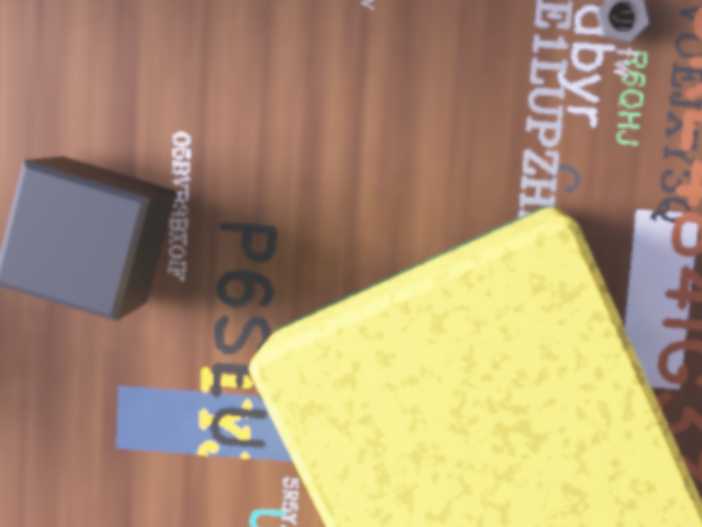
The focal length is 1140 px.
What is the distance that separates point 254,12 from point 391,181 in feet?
0.157

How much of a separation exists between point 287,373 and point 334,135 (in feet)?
0.189

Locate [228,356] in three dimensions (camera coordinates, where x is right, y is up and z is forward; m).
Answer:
(-0.028, -0.021, 0.264)

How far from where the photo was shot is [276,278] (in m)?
0.261

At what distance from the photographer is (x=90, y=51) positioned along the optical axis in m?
0.258

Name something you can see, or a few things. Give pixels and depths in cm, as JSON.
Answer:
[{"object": "cube", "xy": [84, 237], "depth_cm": 23.6}, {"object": "sponge", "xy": [494, 470], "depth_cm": 22.8}, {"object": "nut", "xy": [634, 6], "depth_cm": 24.3}]

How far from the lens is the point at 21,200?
0.236 meters

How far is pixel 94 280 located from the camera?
237mm

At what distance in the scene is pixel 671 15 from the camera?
0.806ft

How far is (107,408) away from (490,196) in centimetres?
10.1

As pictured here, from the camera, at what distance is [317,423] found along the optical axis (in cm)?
23.0

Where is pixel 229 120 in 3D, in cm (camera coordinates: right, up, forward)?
(-2.7, 3.2, 25.7)

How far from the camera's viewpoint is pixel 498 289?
8.81 inches

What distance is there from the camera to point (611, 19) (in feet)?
0.810
